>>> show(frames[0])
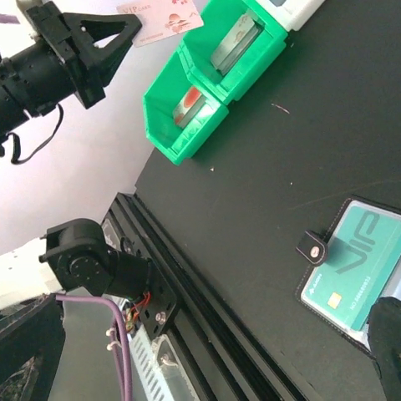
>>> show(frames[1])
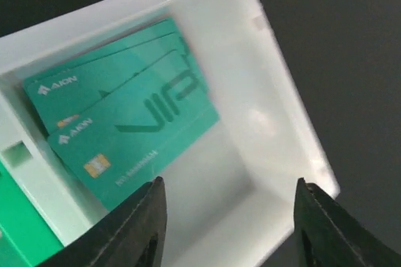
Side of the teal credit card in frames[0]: right.
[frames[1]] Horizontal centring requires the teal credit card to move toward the right.
